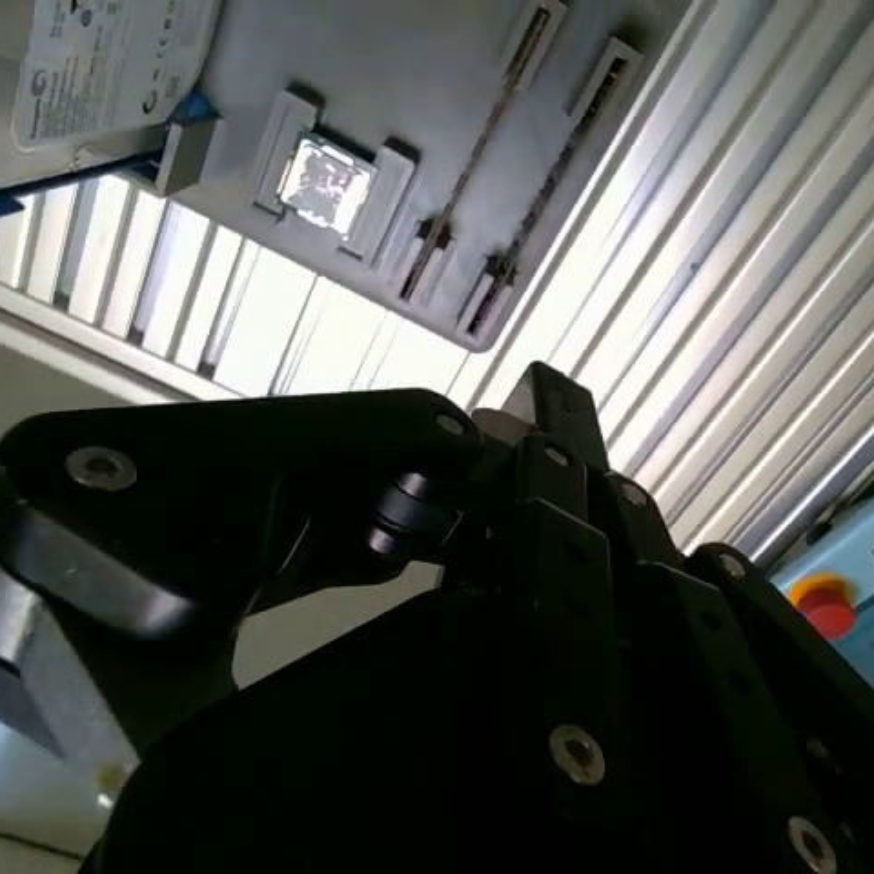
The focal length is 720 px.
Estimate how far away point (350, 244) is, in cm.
33.9
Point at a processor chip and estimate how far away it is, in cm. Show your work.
Pixel: (326, 181)
Edge pixels: (288, 166), (362, 203)
Size in the image = √((362 - 288)² + (203 - 166)²) = 83 px
Physical size ≈ 3.6 cm
Distance from the camera = focal length × physical size / size in the image = 720 × 3.6 / 83 = 31.2 cm
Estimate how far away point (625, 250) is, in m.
0.35
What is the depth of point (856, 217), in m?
0.34
